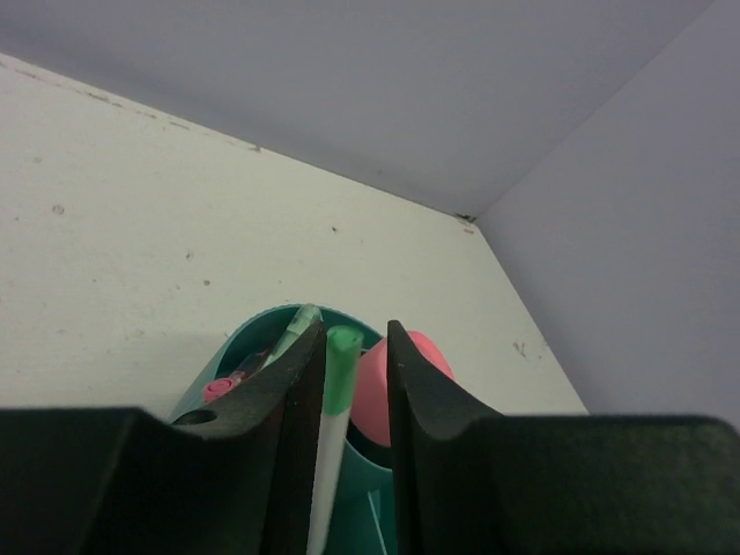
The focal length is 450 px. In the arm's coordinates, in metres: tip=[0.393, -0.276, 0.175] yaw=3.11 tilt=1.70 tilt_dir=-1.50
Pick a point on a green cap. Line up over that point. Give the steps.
Green cap: pixel (342, 338)
Where the gripper would land: (350, 357)
Error right in the picture ~ -0.004 m
Error up in the picture ~ 0.005 m
Picture right, in the arm's axes = (cos(yaw), sin(yaw)) = (cos(3.11), sin(3.11)) = (-1.000, 0.032)
Picture up, in the arm's axes = (-sin(yaw), cos(yaw)) = (-0.032, -1.000)
Move = error right * picture right + error up * picture up = -0.004 * (-1.000, 0.032) + 0.005 * (-0.032, -1.000) = (0.004, -0.005) m
New position = tip + move = (0.393, -0.276) + (0.004, -0.005) = (0.397, -0.281) m
Distance to move = sqrt(0.004**2 + (-0.005)**2) = 0.006 m
Lined up before the move (within 0.02 m)? 0.006 < 0.02, so yes
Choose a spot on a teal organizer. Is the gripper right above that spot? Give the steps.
Teal organizer: pixel (363, 517)
Where the gripper would land: (350, 357)
Error right in the picture ~ 0.060 m
Error up in the picture ~ -0.009 m
Picture right, in the arm's axes = (cos(yaw), sin(yaw)) = (cos(3.11), sin(3.11)) = (-1.000, 0.032)
Picture up, in the arm's axes = (-sin(yaw), cos(yaw)) = (-0.032, -1.000)
Move = error right * picture right + error up * picture up = 0.060 * (-1.000, 0.032) + (-0.009) * (-0.032, -1.000) = (-0.060, 0.011) m
New position = tip + move = (0.393, -0.276) + (-0.060, 0.011) = (0.333, -0.265) m
Distance to move = sqrt((-0.060)**2 + 0.011**2) = 0.061 m
Lined up (within 0.02 m)? 0.061 >= 0.02, so no
